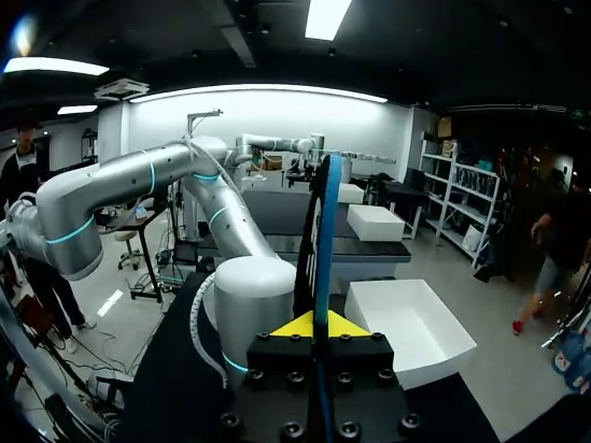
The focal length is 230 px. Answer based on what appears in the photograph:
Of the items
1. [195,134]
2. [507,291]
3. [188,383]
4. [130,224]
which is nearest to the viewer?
[188,383]

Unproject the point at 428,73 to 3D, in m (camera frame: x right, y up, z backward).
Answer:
(2.650, 3.157, -3.351)

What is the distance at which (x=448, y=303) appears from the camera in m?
1.865

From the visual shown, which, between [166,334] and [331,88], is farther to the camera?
[331,88]

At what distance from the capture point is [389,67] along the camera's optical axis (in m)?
3.646

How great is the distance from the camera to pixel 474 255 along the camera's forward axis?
2.578 metres

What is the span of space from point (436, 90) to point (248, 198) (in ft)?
14.055

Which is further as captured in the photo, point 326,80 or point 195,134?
point 195,134

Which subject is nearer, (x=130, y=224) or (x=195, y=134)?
(x=130, y=224)

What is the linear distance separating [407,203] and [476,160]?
4.681 ft

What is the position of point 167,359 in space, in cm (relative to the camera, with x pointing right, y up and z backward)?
(-40.5, -40.8, -51.1)

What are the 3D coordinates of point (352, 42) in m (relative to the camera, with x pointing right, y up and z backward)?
(0.887, 3.201, -2.985)

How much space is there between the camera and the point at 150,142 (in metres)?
4.321

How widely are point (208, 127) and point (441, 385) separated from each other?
16.943 ft

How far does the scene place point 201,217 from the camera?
2422 mm

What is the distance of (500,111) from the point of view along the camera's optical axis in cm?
224.9

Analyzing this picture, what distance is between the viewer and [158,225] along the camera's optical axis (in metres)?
3.354

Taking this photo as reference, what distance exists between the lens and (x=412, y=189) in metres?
3.523

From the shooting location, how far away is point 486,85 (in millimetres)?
2056

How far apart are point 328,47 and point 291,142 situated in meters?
3.388

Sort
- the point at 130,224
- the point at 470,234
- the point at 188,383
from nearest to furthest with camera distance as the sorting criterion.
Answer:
1. the point at 188,383
2. the point at 130,224
3. the point at 470,234

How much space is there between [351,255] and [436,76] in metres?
4.467

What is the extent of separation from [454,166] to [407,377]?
12.806ft
